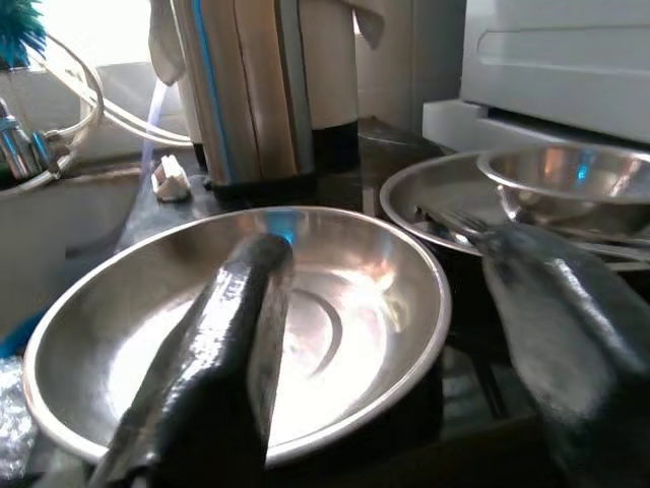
1. The plate at (335, 295) is it farther from camera than pixel (223, 156)? (yes/no)
No
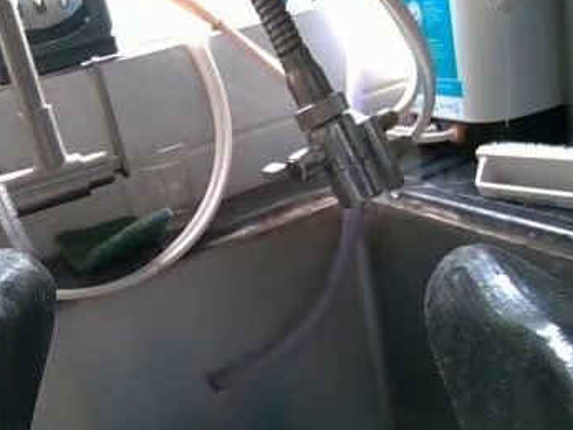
2. Pixel (525, 88) is it farther from camera than pixel (522, 404)? (yes/no)
Yes
